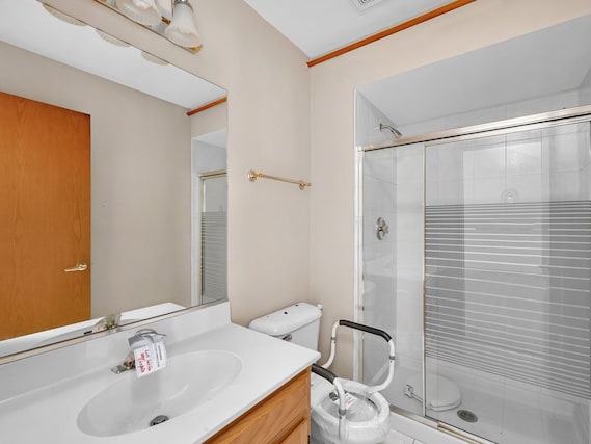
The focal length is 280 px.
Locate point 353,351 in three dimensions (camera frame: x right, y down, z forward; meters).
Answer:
(0.38, 0.85, 1.79)

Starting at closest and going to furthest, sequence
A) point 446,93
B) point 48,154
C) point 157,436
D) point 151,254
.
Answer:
point 157,436
point 48,154
point 151,254
point 446,93

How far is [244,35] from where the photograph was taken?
1.48 meters

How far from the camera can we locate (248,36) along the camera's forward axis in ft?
4.92

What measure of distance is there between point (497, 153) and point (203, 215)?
162cm

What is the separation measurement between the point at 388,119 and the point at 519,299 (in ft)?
5.13

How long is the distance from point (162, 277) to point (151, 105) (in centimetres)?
69

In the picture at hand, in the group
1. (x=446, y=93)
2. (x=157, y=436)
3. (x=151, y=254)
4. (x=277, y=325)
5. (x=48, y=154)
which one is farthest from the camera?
(x=446, y=93)

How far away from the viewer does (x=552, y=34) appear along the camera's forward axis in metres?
1.26

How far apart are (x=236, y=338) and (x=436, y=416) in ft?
4.32

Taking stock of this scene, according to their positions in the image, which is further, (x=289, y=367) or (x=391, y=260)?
(x=391, y=260)

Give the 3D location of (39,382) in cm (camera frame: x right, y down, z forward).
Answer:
(-74, 46, 84)

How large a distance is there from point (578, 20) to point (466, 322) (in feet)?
5.11

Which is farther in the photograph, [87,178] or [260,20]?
[260,20]

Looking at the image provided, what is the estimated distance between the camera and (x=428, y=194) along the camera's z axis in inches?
70.3

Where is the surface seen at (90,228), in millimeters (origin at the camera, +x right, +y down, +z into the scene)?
(-697, 21, 978)

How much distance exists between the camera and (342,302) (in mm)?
1815

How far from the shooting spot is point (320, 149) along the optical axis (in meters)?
1.91

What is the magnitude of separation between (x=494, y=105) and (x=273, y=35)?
167 cm

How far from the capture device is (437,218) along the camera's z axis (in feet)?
5.59

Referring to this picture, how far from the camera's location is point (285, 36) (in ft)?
5.66

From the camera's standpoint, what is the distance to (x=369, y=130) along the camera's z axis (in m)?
1.94

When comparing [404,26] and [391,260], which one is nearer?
[404,26]
